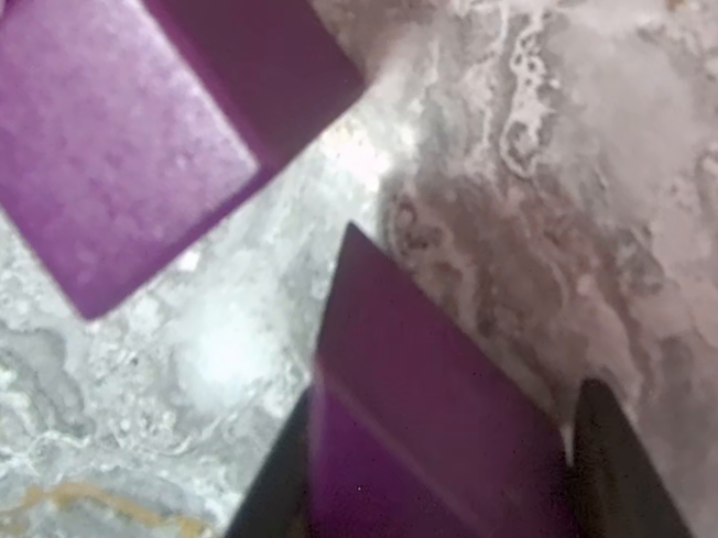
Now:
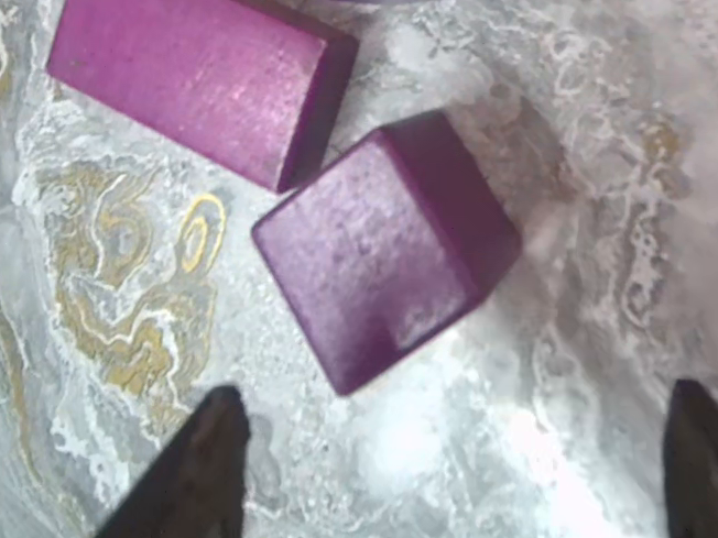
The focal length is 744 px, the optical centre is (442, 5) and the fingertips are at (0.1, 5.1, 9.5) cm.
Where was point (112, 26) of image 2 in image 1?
out of view
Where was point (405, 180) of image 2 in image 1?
[144, 0]
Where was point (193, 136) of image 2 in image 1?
out of view
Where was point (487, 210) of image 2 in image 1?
[308, 41]
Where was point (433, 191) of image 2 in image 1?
[188, 14]
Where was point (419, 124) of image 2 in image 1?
out of view
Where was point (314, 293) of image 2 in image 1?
[31, 175]
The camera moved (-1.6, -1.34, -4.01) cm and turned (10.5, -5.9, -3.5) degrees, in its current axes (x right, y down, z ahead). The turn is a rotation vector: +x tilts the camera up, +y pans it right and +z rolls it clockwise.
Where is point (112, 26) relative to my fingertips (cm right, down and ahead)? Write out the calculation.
Match in image 1: out of view, so can't triangulate
Depth by eye ≈ 14.8 cm
Right of the camera = (x − centre x) × depth ÷ focal length = (112 − 442) × 14.8 ÷ 744 = -6.6 cm
Down from the camera = (y − centre y) × depth ÷ focal length = (26 − 5) × 14.8 ÷ 744 = 0.4 cm
Offset = (right, down, depth) − fingertips = (-6.6, 0.4, 14.8) − (0.1, 5.1, 9.5) = (-6.7, -4.7, 5.3) cm
If I closed now, would that point be between the fingertips? no
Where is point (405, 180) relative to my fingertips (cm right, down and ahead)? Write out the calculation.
Match in image 1: (144, 0)
Lens distortion: small
Without the rotation = (144, 0) rotated by (-10.5, 5.9, 3.5) degrees = (223, 120)
Shift in x = 223 − 405 = -182 px
Pixels from centre = 223 − 442 = -219 px
Depth = (focal length × move right − pixels from centre × move ahead) ÷ shift = (744 × (-1.6) − (-219) × (-4.01)) ÷ (-182) = (-1190.4 − 878.19) ÷ (-182) = -2068.59 ÷ (-182) = 11.4 cm
Right of the camera ≈ -0.6 cm
Down from the camera ≈ 2.5 cm
Offset = (right, down, depth) − fingertips = (-0.6, 2.5, 11.4) − (0.1, 5.1, 9.5) = (-0.7, -2.6, 1.9) cm
If I closed now, would that point be between the fingertips? no
